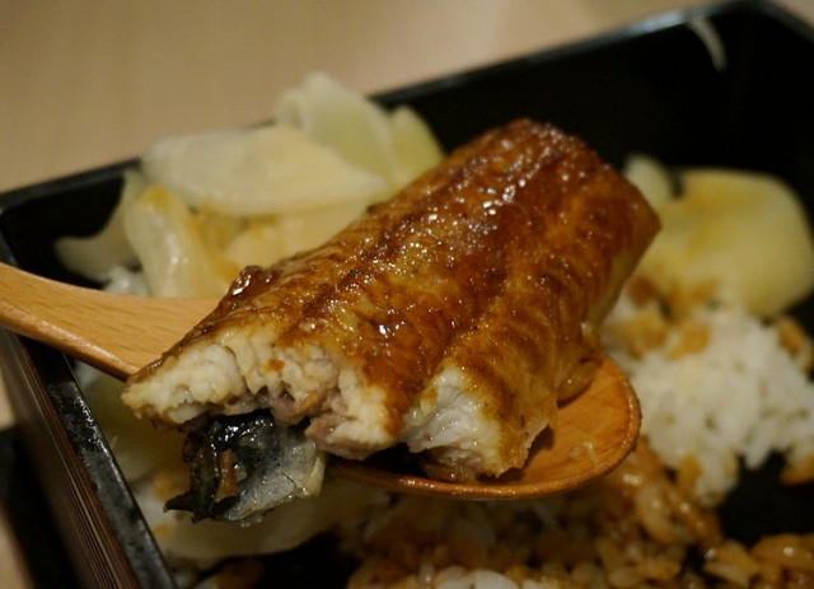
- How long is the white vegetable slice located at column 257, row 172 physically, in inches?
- 1.7 inches, roughly.
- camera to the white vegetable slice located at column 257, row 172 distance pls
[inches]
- Depth: 9.1 inches.
